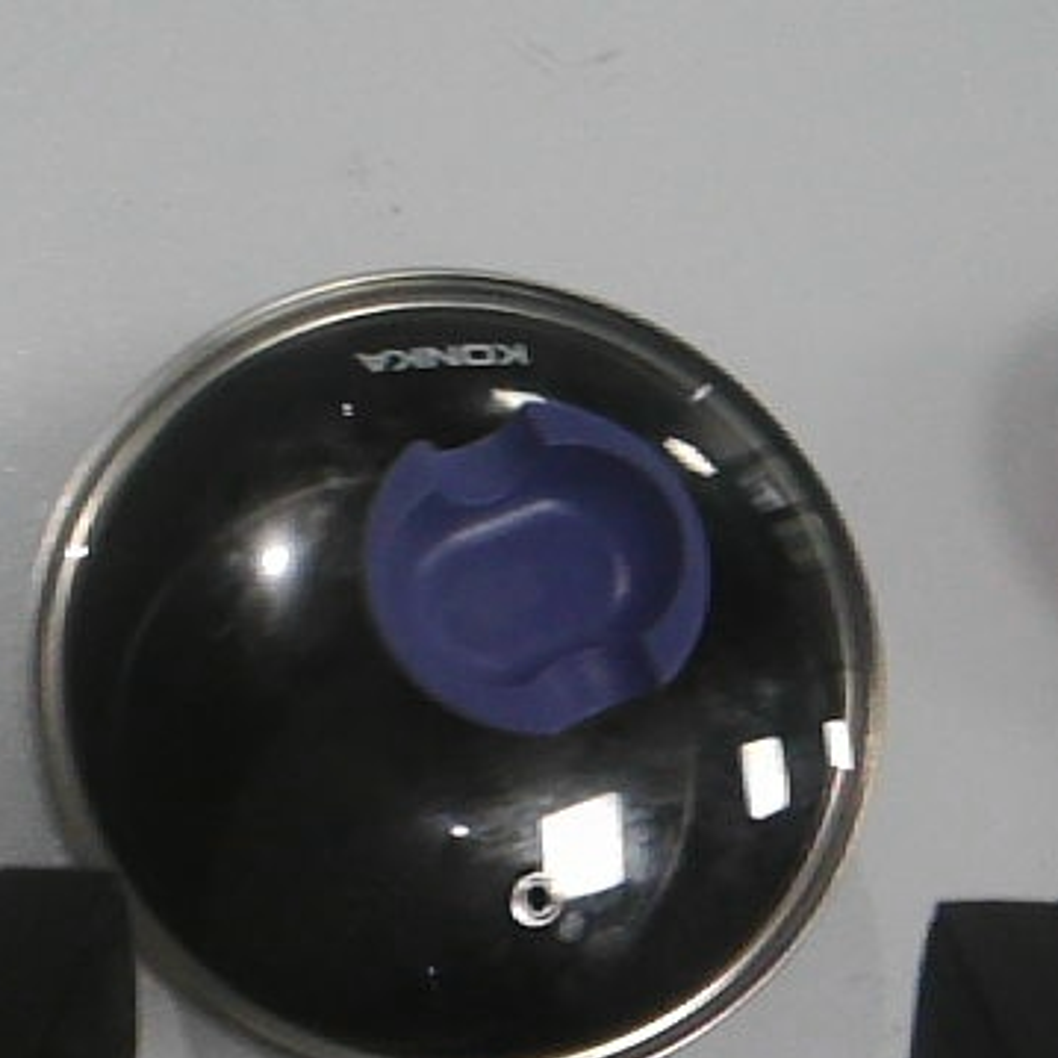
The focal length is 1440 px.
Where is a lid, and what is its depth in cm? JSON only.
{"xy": [461, 635], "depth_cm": 24.3}
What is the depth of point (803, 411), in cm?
43.6
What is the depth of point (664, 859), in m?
0.283
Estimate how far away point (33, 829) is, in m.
0.348
